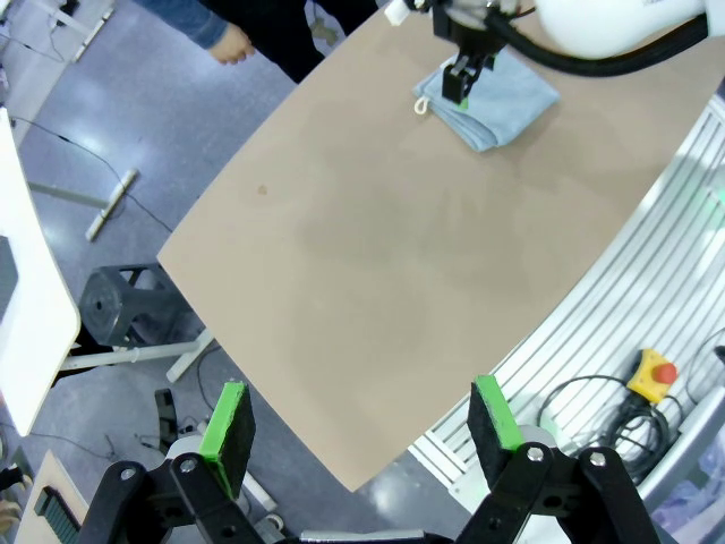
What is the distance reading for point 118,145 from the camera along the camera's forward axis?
78.81 inches

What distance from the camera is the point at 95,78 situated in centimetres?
214.6

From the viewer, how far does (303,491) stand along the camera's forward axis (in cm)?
159.4

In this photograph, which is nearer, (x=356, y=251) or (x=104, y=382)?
(x=356, y=251)

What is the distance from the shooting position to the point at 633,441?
2.093ft

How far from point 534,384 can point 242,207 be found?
0.634 meters

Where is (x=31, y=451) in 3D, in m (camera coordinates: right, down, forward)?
(-2.436, 1.269, 2.120)

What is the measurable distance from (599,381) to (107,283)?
1663 millimetres

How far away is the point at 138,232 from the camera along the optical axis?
189.7 centimetres

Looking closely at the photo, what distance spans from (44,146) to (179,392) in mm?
2129

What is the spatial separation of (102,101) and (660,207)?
285.4cm

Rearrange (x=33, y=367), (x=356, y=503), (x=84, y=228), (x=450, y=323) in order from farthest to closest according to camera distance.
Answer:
(x=84, y=228) → (x=356, y=503) → (x=33, y=367) → (x=450, y=323)

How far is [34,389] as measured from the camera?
91.3cm

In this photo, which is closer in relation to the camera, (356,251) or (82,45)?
(356,251)

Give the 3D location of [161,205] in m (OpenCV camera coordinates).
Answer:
(-0.998, -0.367, 1.866)

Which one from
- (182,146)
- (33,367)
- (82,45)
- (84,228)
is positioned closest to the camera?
(33,367)

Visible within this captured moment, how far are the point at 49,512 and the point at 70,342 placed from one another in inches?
22.87

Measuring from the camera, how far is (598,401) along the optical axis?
0.669m

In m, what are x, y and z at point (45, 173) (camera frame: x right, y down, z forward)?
(-2.203, -0.735, 2.199)

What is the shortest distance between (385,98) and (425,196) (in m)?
0.197

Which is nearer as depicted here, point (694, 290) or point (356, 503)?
point (694, 290)

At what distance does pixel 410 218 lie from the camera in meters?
0.649

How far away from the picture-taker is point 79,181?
2080 millimetres
